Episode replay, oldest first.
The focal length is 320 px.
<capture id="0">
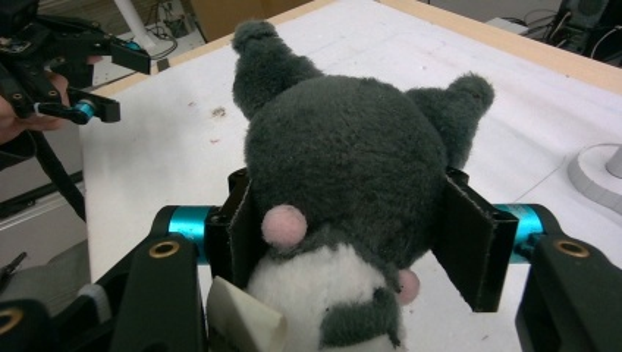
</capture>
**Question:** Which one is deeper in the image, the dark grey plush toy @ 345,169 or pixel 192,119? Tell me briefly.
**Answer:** Looks like pixel 192,119.

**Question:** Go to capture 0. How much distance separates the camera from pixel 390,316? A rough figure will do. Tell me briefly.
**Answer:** Roughly 0.07 m.

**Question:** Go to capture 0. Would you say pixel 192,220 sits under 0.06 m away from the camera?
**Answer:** no

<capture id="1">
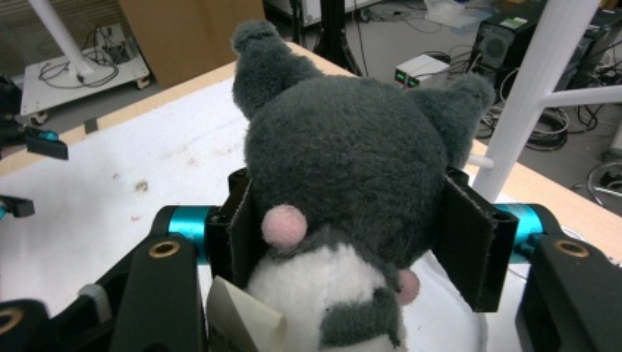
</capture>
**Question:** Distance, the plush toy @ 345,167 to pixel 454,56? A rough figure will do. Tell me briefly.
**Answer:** Somewhere around 2.13 m.

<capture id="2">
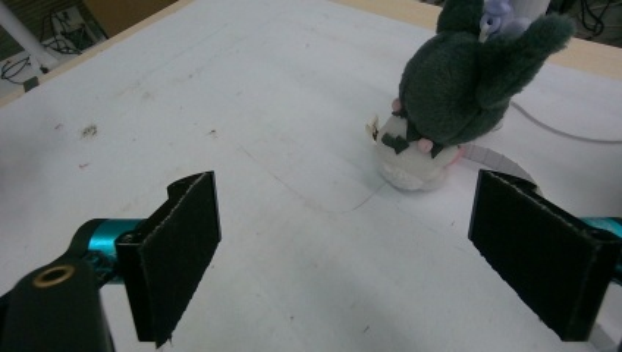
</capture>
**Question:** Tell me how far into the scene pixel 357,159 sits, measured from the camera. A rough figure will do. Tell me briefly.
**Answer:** About 0.26 m.

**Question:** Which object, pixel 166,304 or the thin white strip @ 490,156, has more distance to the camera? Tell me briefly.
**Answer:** Farther: the thin white strip @ 490,156

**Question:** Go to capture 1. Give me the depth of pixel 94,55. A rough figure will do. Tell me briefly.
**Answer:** About 1.93 m.

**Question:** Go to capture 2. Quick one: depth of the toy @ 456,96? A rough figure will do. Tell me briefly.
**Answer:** 0.16 m or so.

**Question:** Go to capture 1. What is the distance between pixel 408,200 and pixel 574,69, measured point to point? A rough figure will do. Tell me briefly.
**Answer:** 1.68 m

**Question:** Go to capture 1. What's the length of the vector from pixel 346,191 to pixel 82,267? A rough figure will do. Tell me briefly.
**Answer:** They're about 0.39 m apart.

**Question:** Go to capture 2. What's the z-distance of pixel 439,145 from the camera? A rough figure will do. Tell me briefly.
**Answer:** It's roughly 0.19 m from the lens.

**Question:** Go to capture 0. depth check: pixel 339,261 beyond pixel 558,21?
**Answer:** no

